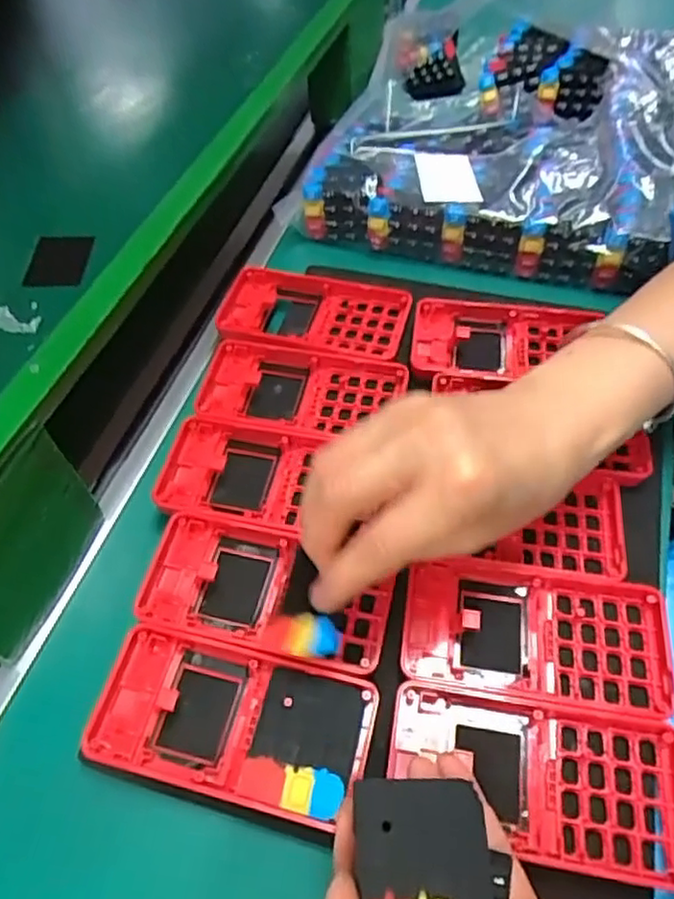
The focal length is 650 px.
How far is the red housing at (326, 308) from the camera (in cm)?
42.9
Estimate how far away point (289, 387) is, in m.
0.389
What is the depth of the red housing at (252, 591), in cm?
32.5
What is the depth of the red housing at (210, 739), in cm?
29.1
